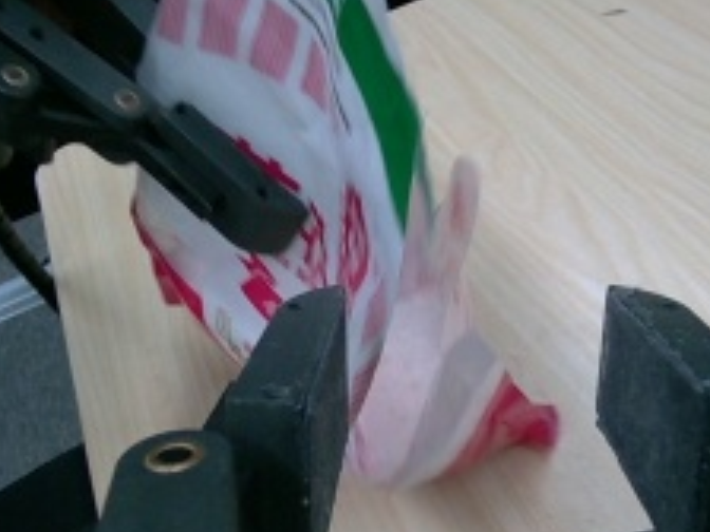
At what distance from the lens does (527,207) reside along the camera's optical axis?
34.4 centimetres

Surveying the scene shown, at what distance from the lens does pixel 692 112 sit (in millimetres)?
363

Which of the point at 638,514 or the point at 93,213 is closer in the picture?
the point at 638,514

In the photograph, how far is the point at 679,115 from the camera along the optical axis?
1.193 ft

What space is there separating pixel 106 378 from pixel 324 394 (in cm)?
28.1

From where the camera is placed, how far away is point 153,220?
0.20m

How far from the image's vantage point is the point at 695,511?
7.1cm

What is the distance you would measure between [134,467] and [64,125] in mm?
120

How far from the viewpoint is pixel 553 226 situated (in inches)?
13.04

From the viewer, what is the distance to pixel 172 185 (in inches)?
6.76

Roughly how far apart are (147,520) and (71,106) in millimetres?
130

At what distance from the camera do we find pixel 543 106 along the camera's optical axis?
39.5cm

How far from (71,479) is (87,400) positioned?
0.07m

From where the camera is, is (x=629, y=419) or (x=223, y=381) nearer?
(x=629, y=419)

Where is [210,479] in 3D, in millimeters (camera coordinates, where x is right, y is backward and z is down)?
(-13, -65, 20)

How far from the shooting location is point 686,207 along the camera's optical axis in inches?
12.59

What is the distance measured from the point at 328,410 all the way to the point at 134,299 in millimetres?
304

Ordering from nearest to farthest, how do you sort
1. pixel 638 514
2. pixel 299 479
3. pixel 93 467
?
pixel 299 479 → pixel 638 514 → pixel 93 467

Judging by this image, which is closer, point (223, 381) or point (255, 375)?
point (255, 375)

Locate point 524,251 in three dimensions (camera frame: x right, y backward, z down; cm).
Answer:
(8.1, -32.4, -0.7)

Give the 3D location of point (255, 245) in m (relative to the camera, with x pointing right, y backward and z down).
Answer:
(-0.024, -0.175, -0.005)

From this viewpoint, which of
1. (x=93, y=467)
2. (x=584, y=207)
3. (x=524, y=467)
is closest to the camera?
(x=524, y=467)

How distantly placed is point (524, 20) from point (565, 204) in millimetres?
181
